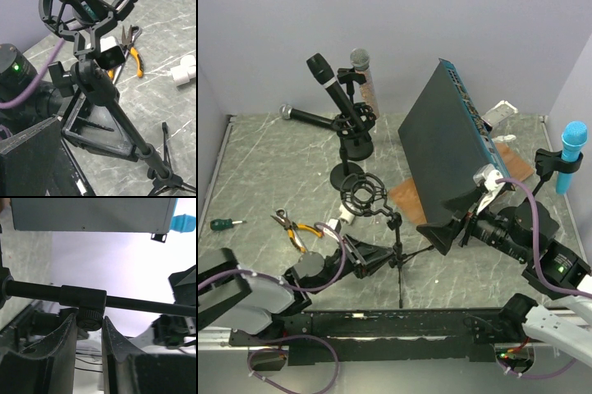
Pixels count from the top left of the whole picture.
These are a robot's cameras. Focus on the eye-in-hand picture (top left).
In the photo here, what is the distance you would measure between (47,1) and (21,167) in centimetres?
14.8

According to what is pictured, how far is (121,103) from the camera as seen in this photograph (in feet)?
1.773

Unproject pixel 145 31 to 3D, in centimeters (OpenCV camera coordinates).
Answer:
(12.0, -16.6, 62.8)

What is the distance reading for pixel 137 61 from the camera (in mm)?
567

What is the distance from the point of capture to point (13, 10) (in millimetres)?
750

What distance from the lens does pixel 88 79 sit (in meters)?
0.179

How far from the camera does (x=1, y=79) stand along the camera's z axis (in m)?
0.338

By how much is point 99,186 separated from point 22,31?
21.04 inches

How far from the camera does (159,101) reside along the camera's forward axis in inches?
19.80

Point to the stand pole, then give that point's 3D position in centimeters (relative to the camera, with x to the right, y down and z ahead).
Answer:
[125, 122], at (2.6, 2.2, 23.8)

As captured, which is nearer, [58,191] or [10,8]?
[58,191]

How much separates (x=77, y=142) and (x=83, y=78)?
0.545ft

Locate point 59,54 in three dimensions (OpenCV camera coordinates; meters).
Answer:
(-0.100, -0.119, 0.720)

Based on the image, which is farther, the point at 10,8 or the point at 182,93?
the point at 10,8

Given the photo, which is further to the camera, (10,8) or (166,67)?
(10,8)

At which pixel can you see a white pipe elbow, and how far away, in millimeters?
(185, 70), 478 millimeters

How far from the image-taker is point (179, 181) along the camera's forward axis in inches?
14.20

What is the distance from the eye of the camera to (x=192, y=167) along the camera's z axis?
0.409 metres

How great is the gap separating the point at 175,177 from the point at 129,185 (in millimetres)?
108
